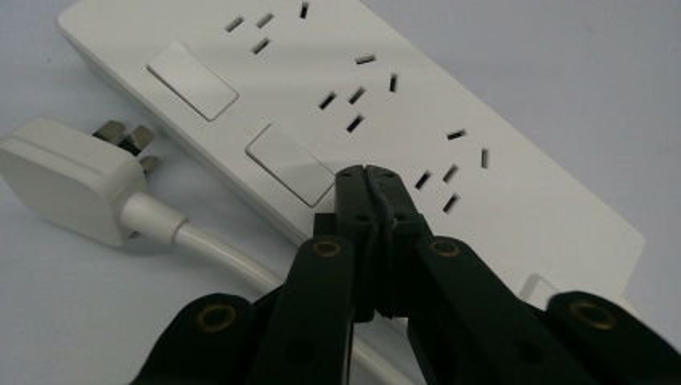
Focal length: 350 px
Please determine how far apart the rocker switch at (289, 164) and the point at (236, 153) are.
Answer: 1.7 centimeters
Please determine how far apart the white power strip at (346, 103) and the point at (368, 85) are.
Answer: 1.1 centimeters
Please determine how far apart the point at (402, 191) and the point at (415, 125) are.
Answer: 4.6 centimeters
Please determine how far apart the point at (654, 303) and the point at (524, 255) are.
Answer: 8.3 centimeters
